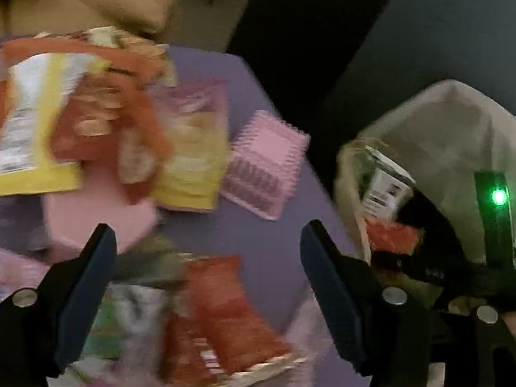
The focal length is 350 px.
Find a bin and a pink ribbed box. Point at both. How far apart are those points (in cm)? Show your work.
Bin: pixel (492, 147), depth ≈ 32.5 cm
Pink ribbed box: pixel (267, 163), depth ≈ 24.5 cm
Gap across the image ≈ 31.5 cm
Depth gap = 32.5 − 24.5 = 8.0 cm
Straight-line distance = √(gap across the image² + depth gap²) = √(31.5² + 8.0²) = 32.5 cm
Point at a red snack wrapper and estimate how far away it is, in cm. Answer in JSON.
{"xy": [233, 321], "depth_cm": 15.9}
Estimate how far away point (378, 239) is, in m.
0.329
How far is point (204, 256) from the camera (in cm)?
21.4
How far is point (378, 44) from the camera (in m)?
0.380
